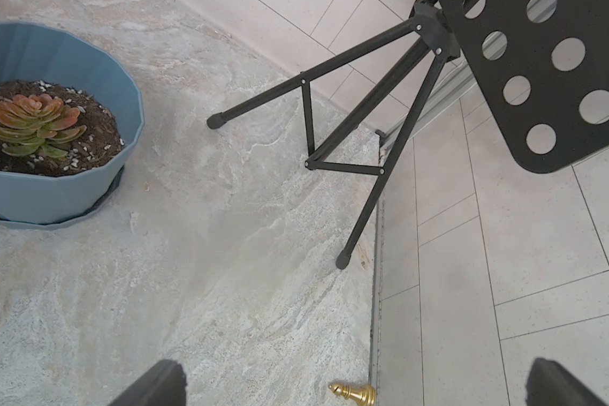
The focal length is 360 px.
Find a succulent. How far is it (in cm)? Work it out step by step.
Pixel: (39, 121)
Edges: (31, 153), (34, 95)
Size in the image = sqrt((34 - 31)^2 + (153 - 95)^2) = 58 px
Physical size ≈ 4.6 cm
Depth = focal length * physical size / size in the image = 360 * 4.6 / 58 = 28.6 cm
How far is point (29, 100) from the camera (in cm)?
30.6
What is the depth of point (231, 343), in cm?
39.9
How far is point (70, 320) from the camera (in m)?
0.33
